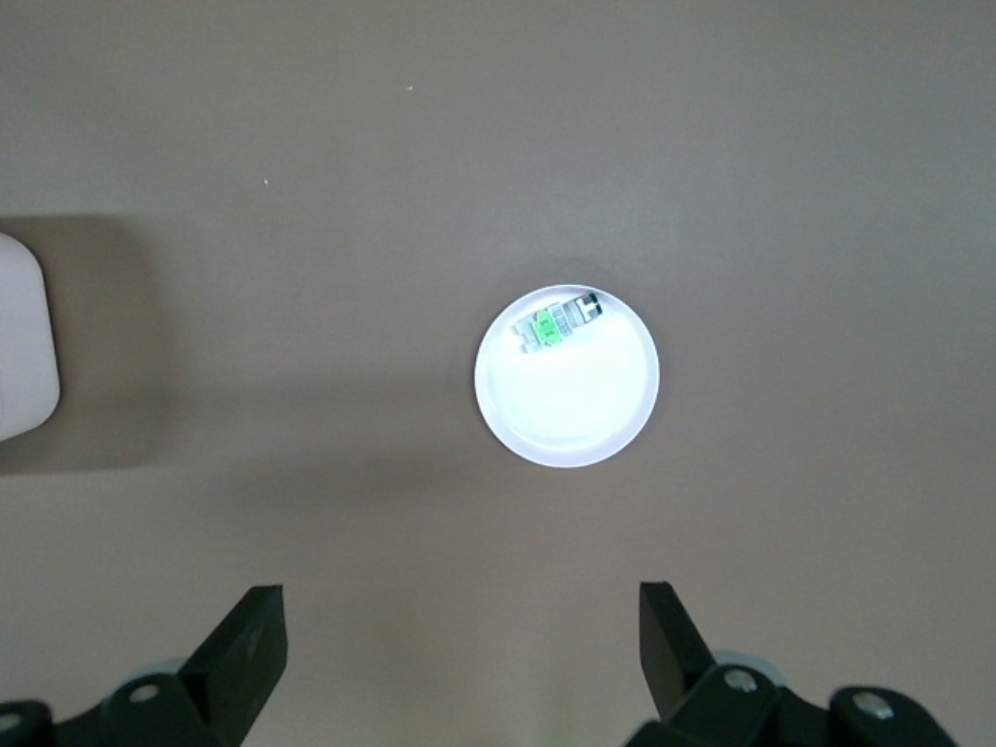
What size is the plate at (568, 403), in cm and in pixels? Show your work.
Real size ≈ 18.5 cm
Edge pixels: (475, 376), (659, 376)
Size in pixels = 659 − 475 = 184 px
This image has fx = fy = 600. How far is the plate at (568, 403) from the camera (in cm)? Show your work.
Distance = focal length × real size ÷ size in pixels = 600 × 18.5 ÷ 184 = 60.3 cm
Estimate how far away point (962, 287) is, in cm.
61.1
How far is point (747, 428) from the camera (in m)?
0.63
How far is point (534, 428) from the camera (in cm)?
62.1
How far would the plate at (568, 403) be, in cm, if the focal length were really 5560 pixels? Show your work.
Distance = focal length × real size ÷ size in pixels = 5560 × 18.5 ÷ 184 = 559.0 cm
